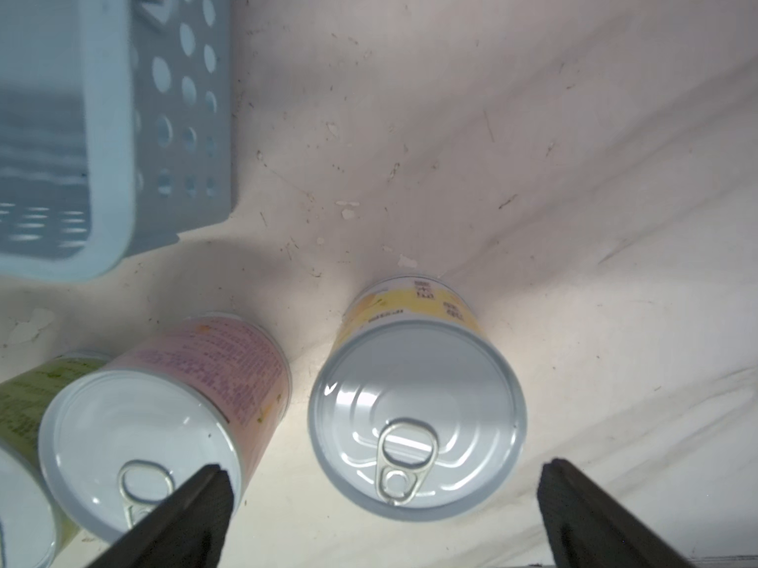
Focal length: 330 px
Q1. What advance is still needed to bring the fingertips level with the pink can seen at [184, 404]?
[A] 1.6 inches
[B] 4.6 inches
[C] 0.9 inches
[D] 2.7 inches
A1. C

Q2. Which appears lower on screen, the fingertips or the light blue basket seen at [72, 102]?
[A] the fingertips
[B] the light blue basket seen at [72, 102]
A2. A

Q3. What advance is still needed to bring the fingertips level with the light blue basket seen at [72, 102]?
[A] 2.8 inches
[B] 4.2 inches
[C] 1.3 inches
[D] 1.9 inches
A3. B

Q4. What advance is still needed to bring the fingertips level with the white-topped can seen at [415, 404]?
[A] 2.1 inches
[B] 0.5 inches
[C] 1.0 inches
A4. C

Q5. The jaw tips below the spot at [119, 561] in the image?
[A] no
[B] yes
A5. A

